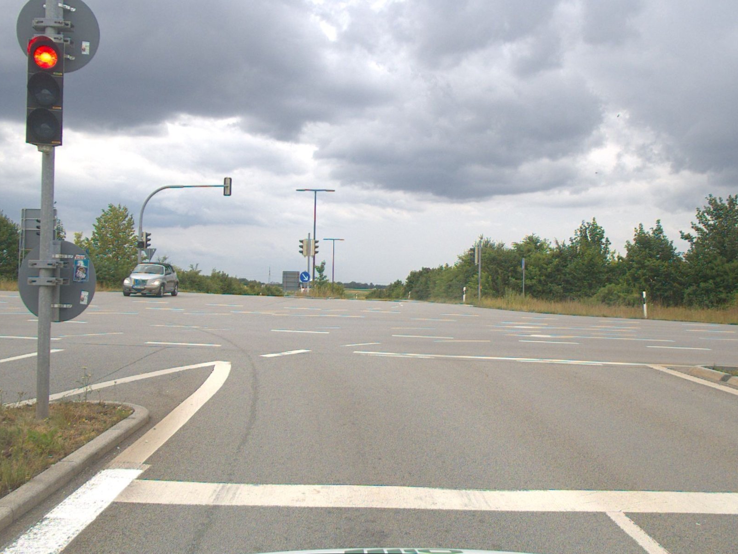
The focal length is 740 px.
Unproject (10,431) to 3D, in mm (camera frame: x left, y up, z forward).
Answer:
(2973, -1223, 6164)

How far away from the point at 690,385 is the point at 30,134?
933 centimetres

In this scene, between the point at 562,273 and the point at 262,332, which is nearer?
the point at 262,332

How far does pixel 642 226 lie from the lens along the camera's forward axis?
149ft

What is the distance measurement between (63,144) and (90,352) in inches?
266

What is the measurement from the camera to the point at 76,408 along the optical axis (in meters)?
6.82

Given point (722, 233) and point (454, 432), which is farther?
point (722, 233)

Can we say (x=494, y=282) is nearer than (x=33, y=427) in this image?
No

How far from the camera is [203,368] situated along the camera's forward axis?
11070mm

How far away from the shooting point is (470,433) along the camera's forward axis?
7277 millimetres

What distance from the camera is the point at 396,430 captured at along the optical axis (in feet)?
24.3

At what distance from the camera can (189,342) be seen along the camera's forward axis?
14.5 metres

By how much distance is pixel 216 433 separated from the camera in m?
7.08

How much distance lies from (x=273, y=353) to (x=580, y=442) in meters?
7.22

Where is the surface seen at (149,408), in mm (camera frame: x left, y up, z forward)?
(2274, -1303, 7720)

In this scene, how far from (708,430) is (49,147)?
694 cm

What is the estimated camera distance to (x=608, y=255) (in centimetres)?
4661

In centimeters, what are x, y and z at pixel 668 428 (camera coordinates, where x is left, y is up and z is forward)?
(-308, -148, 769)

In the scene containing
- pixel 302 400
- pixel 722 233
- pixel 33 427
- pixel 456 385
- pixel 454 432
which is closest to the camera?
pixel 33 427

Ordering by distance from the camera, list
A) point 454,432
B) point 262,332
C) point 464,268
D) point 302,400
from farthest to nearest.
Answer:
point 464,268 > point 262,332 > point 302,400 > point 454,432

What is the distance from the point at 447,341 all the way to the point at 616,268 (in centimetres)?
3280

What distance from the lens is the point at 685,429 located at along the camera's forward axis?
7.69 meters

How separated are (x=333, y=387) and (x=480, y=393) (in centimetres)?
193
